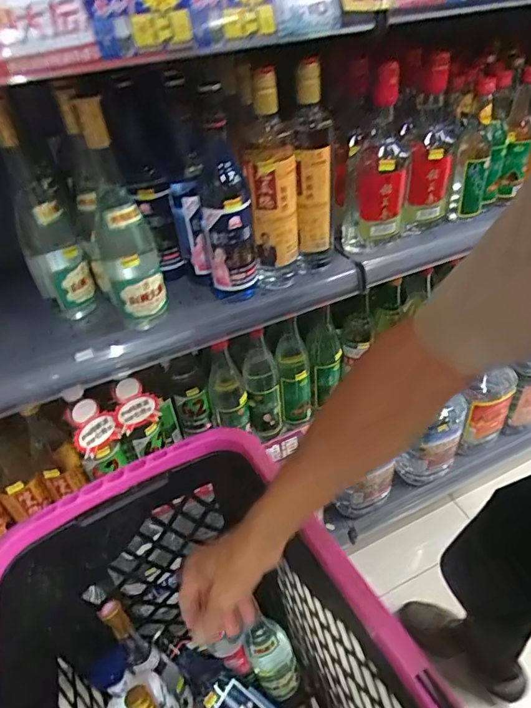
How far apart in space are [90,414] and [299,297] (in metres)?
0.350

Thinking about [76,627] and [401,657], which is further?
[76,627]

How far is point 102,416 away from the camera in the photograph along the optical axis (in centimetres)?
69.3

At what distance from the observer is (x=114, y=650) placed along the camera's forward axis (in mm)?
673

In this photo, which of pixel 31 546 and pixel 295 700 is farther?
pixel 295 700

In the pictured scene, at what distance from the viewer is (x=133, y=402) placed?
2.339 ft

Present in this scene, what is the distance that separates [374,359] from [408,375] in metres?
0.032

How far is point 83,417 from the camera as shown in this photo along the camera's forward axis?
2.225 feet

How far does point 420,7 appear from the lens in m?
0.501

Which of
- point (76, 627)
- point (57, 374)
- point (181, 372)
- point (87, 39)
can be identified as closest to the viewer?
point (87, 39)

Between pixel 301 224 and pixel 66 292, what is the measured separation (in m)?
0.327

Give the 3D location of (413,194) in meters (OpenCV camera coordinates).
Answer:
(0.221, -0.237, 0.698)

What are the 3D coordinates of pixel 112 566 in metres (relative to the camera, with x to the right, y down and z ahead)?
(-0.220, 0.306, 0.674)

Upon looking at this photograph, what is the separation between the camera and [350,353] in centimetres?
85.0

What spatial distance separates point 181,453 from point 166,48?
18.65 inches

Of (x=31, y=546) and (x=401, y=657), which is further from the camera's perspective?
(x=31, y=546)

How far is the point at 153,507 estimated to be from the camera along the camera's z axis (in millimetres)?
670

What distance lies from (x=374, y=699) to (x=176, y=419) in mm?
506

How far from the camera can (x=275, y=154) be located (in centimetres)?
56.1

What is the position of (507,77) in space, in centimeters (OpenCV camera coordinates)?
(35.6, -40.6, 68.8)

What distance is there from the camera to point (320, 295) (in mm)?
700

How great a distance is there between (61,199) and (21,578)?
20.24 inches

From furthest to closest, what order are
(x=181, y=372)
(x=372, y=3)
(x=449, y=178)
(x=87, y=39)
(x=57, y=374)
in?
(x=181, y=372), (x=449, y=178), (x=57, y=374), (x=372, y=3), (x=87, y=39)
